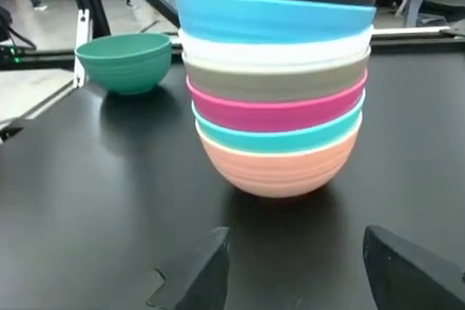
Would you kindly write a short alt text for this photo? A stack of colourful bowls and a separate green bowl sit on a dark tabletop in front of a robot gripper.
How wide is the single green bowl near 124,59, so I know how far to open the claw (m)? 0.126
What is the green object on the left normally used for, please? It is a bowl, normally used for holding or serving food.
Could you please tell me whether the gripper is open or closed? It is open.
